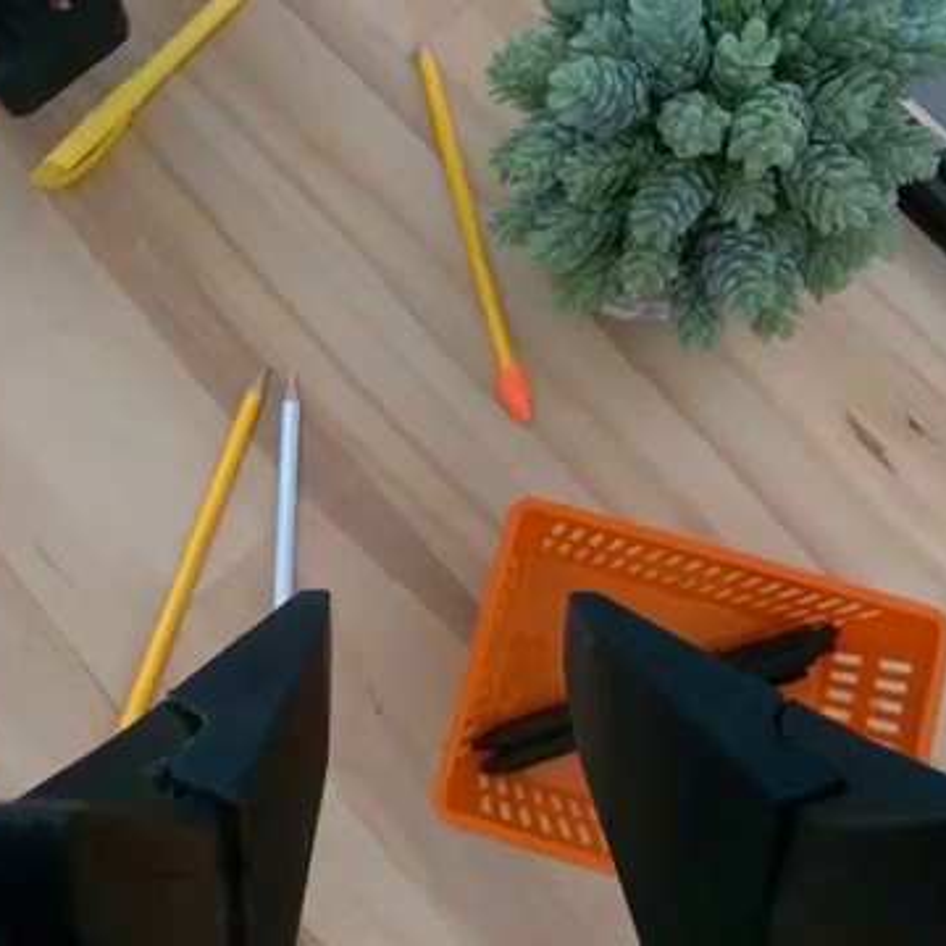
Q1. In which direction, left or right, would the potted plant at pixel (713,153) travel across the frame if it were brought toward the middle?
A1. Left

Q2. Turn the photo upside down with a half-turn. Is the potted plant at pixel (713,153) then to the left or right of the yellow pencil at pixel (222,482)?
A2. Left

